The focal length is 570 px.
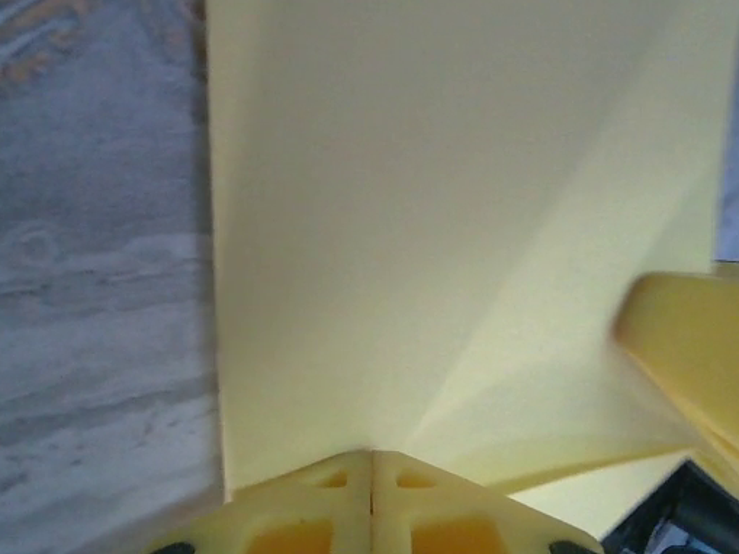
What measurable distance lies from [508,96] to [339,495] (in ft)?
0.208

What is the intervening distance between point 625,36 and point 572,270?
4.4cm

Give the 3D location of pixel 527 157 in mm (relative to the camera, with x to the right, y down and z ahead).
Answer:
(26, -20, 95)

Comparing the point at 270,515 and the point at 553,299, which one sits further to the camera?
the point at 553,299

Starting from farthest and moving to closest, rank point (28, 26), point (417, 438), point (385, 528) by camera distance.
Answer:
point (417, 438) > point (385, 528) > point (28, 26)

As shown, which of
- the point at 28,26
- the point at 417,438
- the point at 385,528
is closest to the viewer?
the point at 28,26

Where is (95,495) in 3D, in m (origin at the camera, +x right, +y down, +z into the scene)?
(-0.033, 0.026, 0.067)

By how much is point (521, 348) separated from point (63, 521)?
8.2 cm

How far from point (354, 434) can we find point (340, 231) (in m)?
0.035

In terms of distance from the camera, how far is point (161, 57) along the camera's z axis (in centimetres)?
5.3

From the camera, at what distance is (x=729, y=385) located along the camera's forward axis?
3.84 inches

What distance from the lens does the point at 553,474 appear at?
133 millimetres

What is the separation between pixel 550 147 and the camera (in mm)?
98

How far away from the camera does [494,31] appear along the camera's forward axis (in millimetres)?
81

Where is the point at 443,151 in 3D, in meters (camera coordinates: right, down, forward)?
(0.011, -0.018, 0.083)

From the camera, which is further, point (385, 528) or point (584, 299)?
point (584, 299)

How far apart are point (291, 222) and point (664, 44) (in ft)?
0.300

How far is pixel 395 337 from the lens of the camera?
3.53 inches

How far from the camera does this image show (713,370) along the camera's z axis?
0.327 feet

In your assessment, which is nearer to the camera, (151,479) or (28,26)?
(28,26)

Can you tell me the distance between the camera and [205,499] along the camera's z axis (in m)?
0.081

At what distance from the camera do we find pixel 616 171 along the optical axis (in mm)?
113

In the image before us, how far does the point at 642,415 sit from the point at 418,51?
112mm
